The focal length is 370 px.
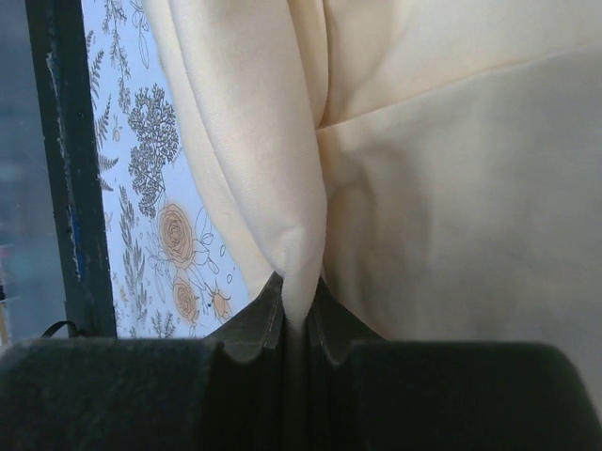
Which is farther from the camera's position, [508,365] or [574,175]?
[574,175]

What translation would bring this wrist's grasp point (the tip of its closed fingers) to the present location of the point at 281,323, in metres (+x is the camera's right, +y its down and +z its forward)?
(-0.003, 0.004, -0.057)

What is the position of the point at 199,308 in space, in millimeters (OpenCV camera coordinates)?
(-62, 48, 224)

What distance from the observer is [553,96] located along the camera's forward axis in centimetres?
8.6

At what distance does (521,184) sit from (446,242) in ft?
0.085

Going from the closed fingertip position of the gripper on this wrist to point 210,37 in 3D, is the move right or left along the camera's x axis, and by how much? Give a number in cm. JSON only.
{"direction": "left", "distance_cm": 2.5}

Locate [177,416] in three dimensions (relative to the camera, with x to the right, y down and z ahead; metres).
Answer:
(-0.011, 0.016, 0.032)

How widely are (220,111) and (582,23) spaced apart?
3.61 inches

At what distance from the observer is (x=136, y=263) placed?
27.2 cm

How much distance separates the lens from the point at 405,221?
4.69 inches

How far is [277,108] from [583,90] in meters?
0.076

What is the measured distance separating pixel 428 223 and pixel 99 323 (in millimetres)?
347

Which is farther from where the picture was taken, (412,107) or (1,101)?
(1,101)

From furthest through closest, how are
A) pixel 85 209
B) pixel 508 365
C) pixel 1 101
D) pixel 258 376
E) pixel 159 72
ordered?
pixel 1 101 > pixel 85 209 > pixel 159 72 > pixel 258 376 > pixel 508 365

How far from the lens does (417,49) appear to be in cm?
10.5

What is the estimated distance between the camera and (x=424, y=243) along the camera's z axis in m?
0.116

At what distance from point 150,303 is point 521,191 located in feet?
0.814

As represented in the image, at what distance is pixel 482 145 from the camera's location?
3.86 inches

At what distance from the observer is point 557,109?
0.283 feet

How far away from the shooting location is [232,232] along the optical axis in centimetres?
15.5

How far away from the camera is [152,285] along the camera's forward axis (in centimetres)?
26.1

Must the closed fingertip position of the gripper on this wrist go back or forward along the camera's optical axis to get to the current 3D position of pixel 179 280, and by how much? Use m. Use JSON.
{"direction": "forward", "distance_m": 0.085}

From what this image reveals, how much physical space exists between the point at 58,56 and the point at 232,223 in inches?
10.56

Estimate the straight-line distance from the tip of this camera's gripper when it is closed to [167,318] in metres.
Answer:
0.146

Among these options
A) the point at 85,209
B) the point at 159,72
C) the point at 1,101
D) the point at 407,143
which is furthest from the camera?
the point at 1,101

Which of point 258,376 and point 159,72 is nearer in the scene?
point 258,376

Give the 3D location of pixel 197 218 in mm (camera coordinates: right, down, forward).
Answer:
(-59, -6, 208)
